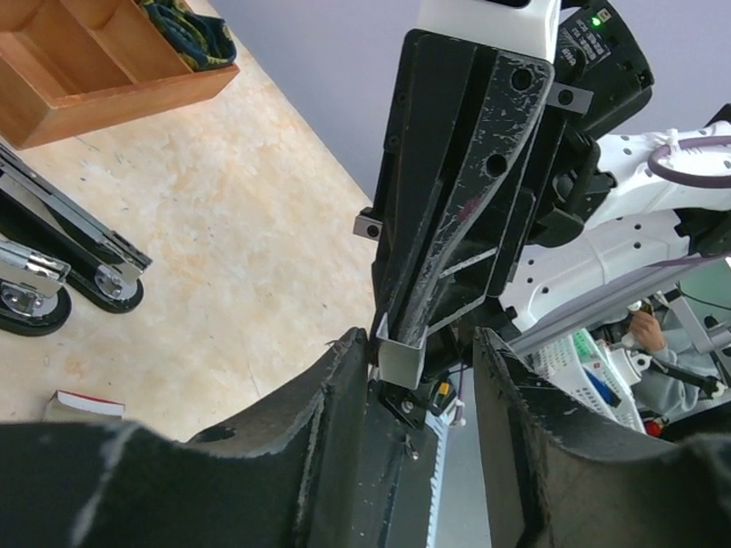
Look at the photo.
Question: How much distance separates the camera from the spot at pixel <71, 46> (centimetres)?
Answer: It's 40.7 centimetres away.

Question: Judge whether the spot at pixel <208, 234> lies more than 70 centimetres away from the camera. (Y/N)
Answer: N

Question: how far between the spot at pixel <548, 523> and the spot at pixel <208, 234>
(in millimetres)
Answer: It's about 439 millimetres.

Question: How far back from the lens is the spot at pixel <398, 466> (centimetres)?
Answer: Approximately 48.9 centimetres.

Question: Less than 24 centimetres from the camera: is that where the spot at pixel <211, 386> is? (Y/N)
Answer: N

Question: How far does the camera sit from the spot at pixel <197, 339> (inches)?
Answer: About 15.5 inches from the camera.

